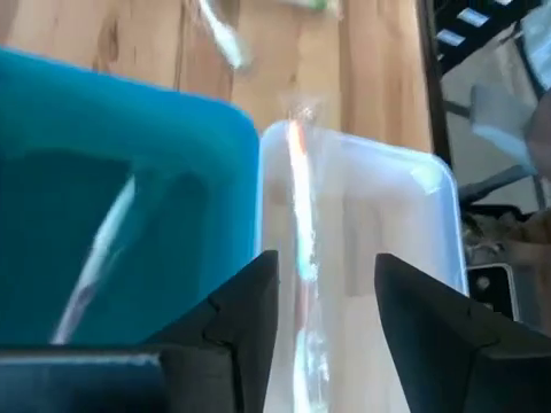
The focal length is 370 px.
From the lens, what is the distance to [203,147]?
0.203 m

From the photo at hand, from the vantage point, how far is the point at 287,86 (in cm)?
27.9

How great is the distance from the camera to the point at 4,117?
6.87 inches

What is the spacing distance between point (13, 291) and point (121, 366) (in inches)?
7.35

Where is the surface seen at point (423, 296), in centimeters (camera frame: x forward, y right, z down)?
(7.4, 3.0, 1.8)

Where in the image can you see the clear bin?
(427, 240)

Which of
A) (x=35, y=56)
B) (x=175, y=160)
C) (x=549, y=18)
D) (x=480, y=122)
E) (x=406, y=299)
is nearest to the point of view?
(x=406, y=299)

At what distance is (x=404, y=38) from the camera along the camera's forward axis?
1.141 ft

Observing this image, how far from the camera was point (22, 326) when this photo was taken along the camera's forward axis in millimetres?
180

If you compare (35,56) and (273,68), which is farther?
(273,68)

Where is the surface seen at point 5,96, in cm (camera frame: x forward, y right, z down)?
(16.3, -11.5, -4.7)

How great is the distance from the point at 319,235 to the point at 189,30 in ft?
0.551

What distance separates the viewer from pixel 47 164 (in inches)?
7.96

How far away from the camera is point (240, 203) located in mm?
191

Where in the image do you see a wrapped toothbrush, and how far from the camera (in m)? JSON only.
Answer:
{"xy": [299, 218], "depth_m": 0.183}

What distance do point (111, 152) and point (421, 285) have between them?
182mm

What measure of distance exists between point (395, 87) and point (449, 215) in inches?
5.80

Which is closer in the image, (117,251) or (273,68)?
(117,251)

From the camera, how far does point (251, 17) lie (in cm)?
28.4
